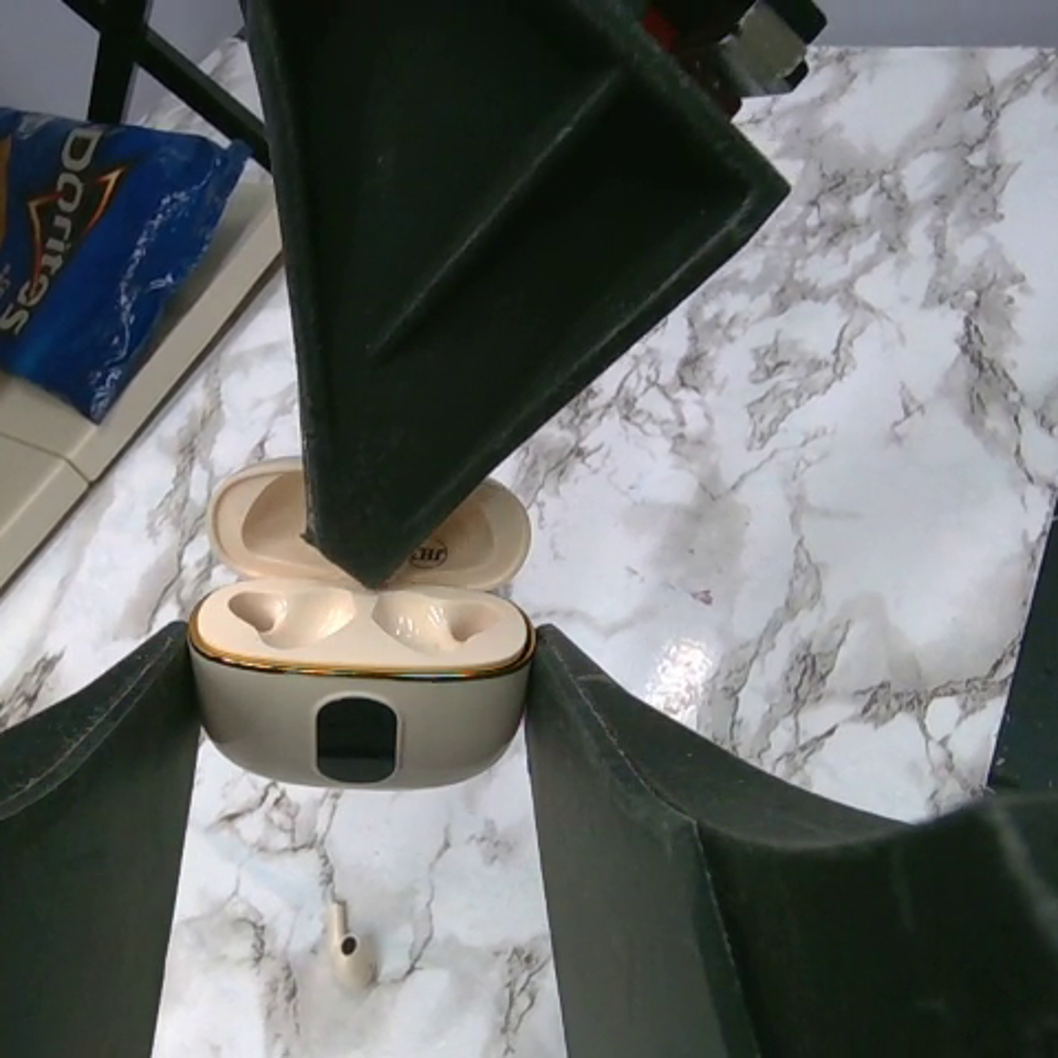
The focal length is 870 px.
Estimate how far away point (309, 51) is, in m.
0.102
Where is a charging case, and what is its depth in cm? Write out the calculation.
Position in the image: (358, 706)
Edge pixels: (195, 610), (533, 648)
Size in the image = √((533 - 195)² + (648 - 610)²) = 340 px
Physical size ≈ 5.2 cm
Depth = focal length · physical size / size in the image = 870 · 5.2 / 340 = 13.3 cm
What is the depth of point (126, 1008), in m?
0.104
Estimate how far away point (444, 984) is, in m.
0.294
